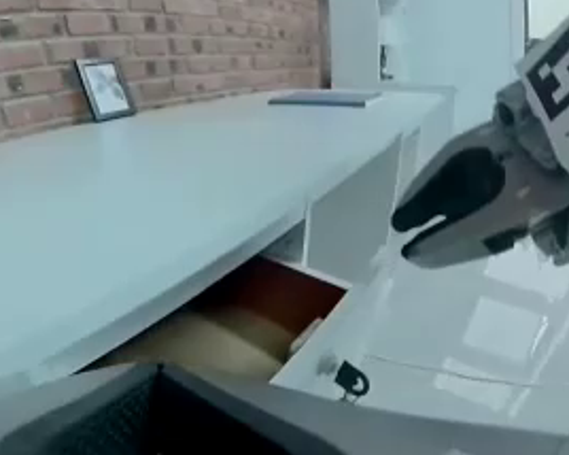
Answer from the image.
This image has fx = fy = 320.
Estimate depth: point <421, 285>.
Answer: Looks like 1.239 meters.
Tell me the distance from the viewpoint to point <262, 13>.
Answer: I'd say 1.080 meters.
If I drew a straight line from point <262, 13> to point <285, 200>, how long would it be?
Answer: Around 1.176 meters, point to point.
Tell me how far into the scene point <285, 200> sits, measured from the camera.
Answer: I'd say 0.194 meters.
